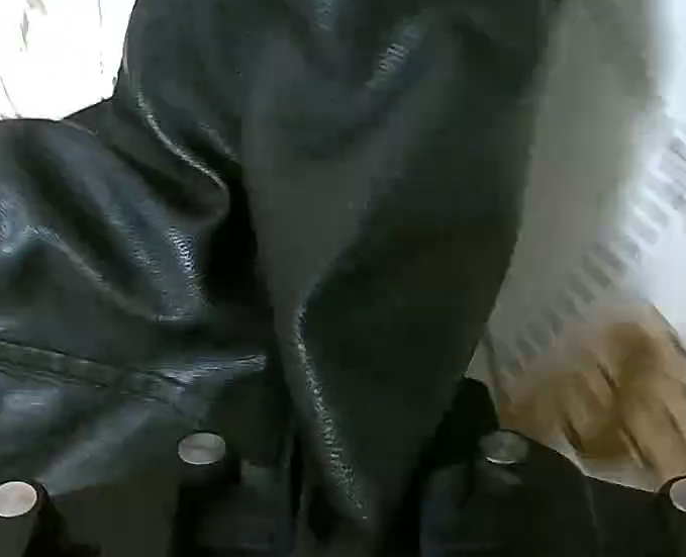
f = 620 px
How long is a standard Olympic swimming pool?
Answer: A standard Olympic swimming pool is 50 metres long.
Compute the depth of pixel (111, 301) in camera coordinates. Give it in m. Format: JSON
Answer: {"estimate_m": 0.106}
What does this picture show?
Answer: A close-up of a shiny black leather-like item with folds and a stitched seam, with dark gripper parts bearing round metallic discs along the bottom edge and a pale surface and a blurry brown patch on the right.
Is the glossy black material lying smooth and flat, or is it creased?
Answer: It is creased and bunched into folds.
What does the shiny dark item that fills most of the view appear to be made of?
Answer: Leather or imitation leather
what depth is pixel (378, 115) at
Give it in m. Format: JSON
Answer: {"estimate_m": 0.084}
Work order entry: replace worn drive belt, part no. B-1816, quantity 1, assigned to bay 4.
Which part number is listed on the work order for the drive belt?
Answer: The part number listed is B-1816.
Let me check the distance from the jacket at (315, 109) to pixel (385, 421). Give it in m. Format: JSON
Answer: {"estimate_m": 0.045}
